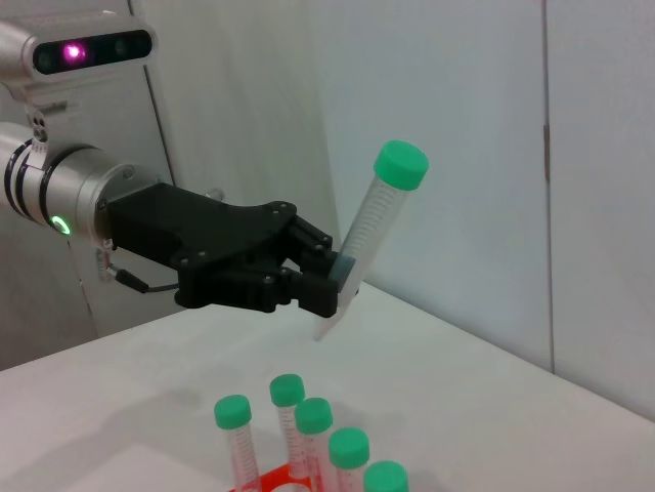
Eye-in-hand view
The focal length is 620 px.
Find the distance between the spot at pixel 524,39 and the camera. No need to be exact.
509 mm
how far away is the spot at pixel 186,94 from the camera in this shot
No need to be exact.
1795 mm
At what distance from the camera does the spot at pixel 181,118 appear? No need to be exact.
1890 mm
Depth estimate for the spot at pixel 132,434, please. No need to be exact.
578 mm
depth from camera for the spot at pixel 521,271
No need to be exact.
587 mm
What is the distance between the camera and the spot at pixel 169,44? No need to be exact.
1785 mm
Give the depth of the spot at pixel 216,429 relative to the camera. No need to be exact.
568 mm
Taking depth into account, what's the distance between the spot at pixel 524,39 and the spot at pixel 132,434? No need to be exact.
488 mm
